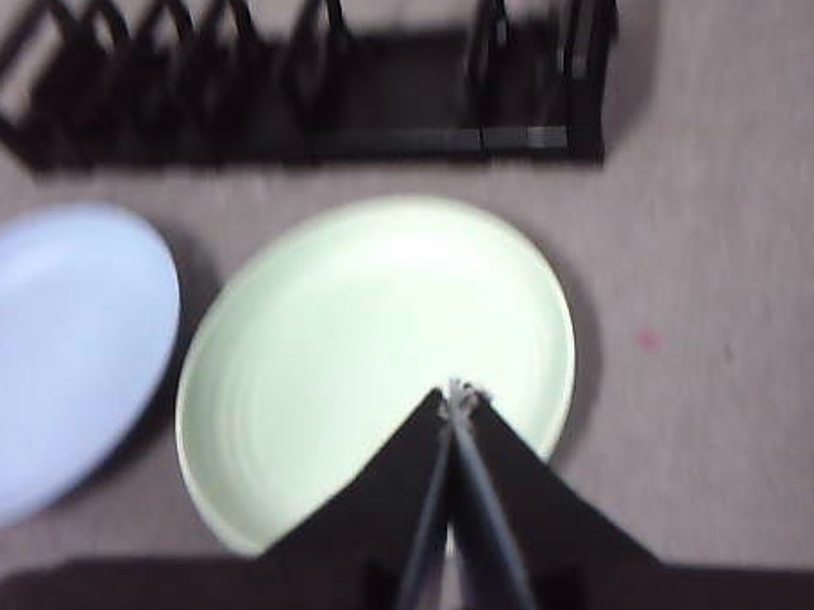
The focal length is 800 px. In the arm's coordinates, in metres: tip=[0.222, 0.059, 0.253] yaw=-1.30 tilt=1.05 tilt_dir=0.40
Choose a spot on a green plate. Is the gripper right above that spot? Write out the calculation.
Green plate: at (378, 351)
Spot straight below the gripper: below the picture
Gap right in the picture ≈ -0.097 m
Gap up in the picture ≈ 0.165 m
Picture right, in the arm's axes = (cos(yaw), sin(yaw)) = (cos(-1.30), sin(-1.30)) = (0.267, -0.964)
Picture up, in the arm's axes = (-sin(yaw), cos(yaw)) = (0.964, 0.267)
Move = gap right × picture right + gap up × picture up = -0.097 × (0.267, -0.964) + 0.165 × (0.964, 0.267) = (0.133, 0.138) m
Target = tip + move = (0.222, 0.059) + (0.133, 0.138) = (0.355, 0.197) m
Distance to move = √(0.133² + 0.138²) = 0.192 m
Lined up (within 0.02 m)? 0.192 ≥ 0.02, so no
